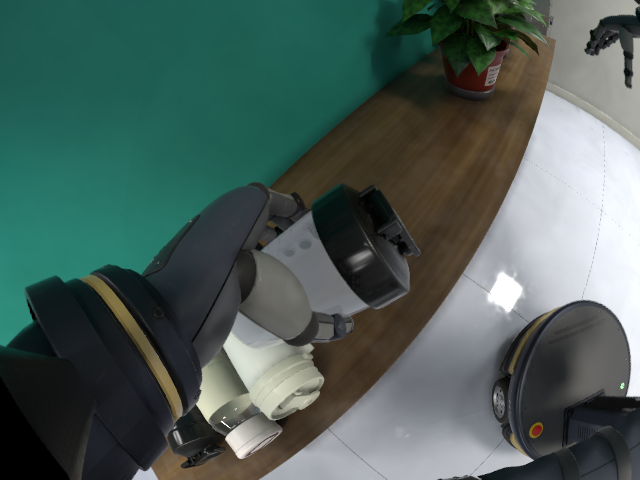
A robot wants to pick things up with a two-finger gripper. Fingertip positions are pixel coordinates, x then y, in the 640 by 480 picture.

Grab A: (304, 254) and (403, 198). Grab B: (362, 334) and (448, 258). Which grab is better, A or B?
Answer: A

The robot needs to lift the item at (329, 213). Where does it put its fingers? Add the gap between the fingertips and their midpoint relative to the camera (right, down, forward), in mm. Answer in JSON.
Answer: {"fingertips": [[319, 272], [414, 214]], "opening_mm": 72, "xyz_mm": [30, 2, 156]}

